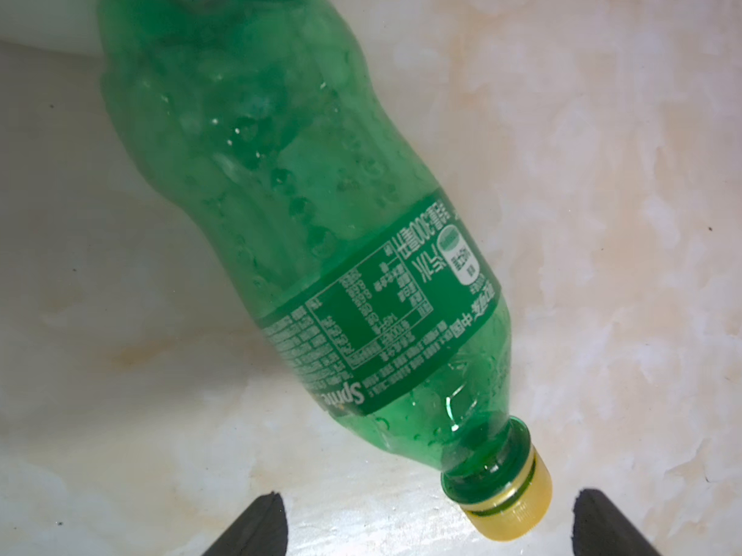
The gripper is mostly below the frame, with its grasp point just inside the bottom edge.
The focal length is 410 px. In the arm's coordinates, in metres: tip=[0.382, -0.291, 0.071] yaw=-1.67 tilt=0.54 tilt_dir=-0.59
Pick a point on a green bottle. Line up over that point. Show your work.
Green bottle: pixel (316, 240)
Spot straight below the gripper: (377, 432)
Offset right in the picture ≈ -0.023 m
Offset up in the picture ≈ 0.061 m
Picture right, in the arm's axes = (cos(yaw), sin(yaw)) = (cos(-1.67), sin(-1.67)) = (-0.099, -0.995)
Picture up, in the arm's axes = (-sin(yaw), cos(yaw)) = (0.995, -0.099)
Move = offset right × picture right + offset up × picture up = -0.023 × (-0.099, -0.995) + 0.061 × (0.995, -0.099) = (0.063, 0.017) m
Goal = tip + move = (0.382, -0.291) + (0.063, 0.017) = (0.445, -0.274) m
Length of the move = √(0.063² + 0.017²) = 0.065 m
Lined up before moving (within 0.02 m)? 0.065 ≥ 0.02, so no
